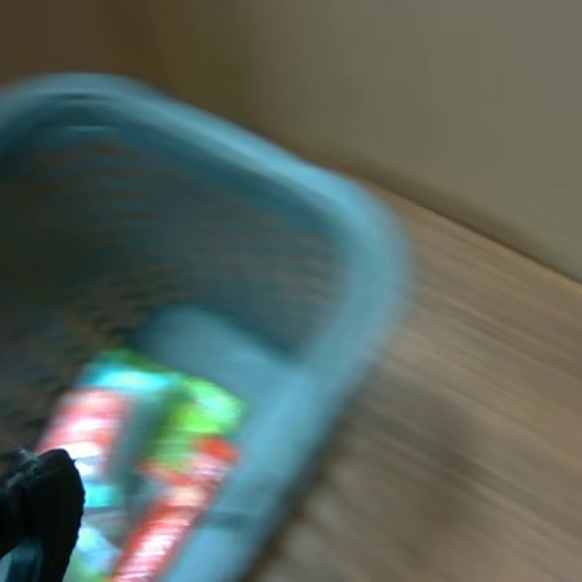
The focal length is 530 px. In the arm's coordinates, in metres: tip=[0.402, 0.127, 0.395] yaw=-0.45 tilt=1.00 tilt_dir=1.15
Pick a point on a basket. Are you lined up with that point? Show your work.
Basket: at (91, 223)
Spot straight below the gripper: (365, 578)
Error right in the picture ~ -0.221 m
Error up in the picture ~ 0.251 m
Picture right, in the arm's axes = (cos(yaw), sin(yaw)) = (cos(-0.45), sin(-0.45)) = (0.900, -0.435)
Picture up, in the arm's axes = (-sin(yaw), cos(yaw)) = (0.435, 0.900)
Move = error right * picture right + error up * picture up = -0.221 * (0.900, -0.435) + 0.251 * (0.435, 0.900) = (-0.090, 0.322) m
Target = tip + move = (0.402, 0.127) + (-0.090, 0.322) = (0.312, 0.449) m
Distance to move = sqrt((-0.090)**2 + 0.322**2) = 0.334 m
Lined up (within 0.02 m)? 0.334 >= 0.02, so no
